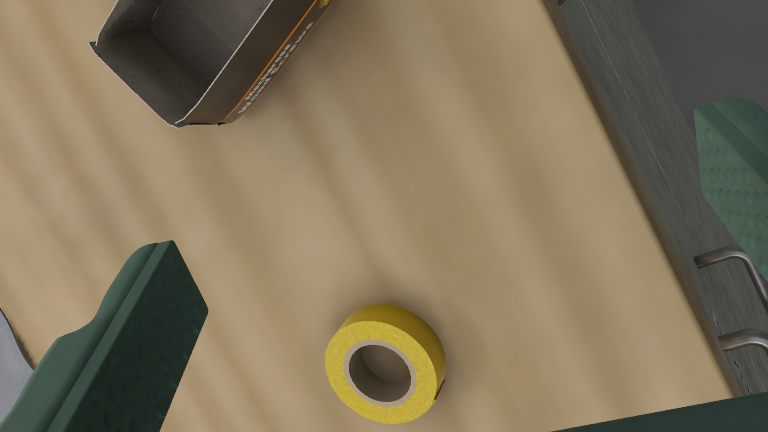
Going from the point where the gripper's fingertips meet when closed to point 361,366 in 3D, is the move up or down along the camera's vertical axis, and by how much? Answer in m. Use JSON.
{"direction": "down", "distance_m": 0.083}

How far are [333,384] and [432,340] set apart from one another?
0.201 ft

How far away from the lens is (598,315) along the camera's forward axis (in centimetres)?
35.0

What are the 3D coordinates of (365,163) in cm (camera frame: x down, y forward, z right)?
(-2.6, 36.3, -0.9)

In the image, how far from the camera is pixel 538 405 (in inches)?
14.94

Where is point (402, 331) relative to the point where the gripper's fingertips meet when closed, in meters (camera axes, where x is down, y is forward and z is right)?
(0.058, 0.216, 0.000)

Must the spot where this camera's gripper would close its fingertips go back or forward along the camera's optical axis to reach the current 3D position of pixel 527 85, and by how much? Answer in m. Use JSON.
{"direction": "forward", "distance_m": 0.170}

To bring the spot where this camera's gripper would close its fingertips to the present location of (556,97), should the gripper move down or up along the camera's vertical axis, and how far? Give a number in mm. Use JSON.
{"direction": "up", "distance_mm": 52}

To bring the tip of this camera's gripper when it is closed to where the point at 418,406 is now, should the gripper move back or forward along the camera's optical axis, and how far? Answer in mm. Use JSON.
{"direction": "forward", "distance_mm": 229}

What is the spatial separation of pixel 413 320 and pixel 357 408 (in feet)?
0.198

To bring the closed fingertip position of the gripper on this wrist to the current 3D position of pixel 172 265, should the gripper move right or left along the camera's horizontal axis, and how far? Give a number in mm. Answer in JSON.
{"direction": "left", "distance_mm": 54}

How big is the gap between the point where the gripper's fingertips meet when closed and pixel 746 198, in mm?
60

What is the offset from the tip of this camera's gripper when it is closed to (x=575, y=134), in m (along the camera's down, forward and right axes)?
(-0.036, 0.171, 0.075)

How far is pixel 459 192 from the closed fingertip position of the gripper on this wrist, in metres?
0.201

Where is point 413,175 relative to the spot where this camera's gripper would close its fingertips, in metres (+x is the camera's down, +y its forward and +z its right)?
(-0.020, 0.204, 0.005)

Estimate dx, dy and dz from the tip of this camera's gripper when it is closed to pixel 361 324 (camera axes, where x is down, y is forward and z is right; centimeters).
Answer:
(5.5, 22.3, -2.1)

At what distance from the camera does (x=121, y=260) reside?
441 millimetres

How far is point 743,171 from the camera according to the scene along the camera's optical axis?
0.383ft

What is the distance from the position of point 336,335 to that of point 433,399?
60 mm

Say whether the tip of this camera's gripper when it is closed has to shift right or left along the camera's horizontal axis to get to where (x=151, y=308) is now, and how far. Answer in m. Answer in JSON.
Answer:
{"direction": "left", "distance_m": 0.054}
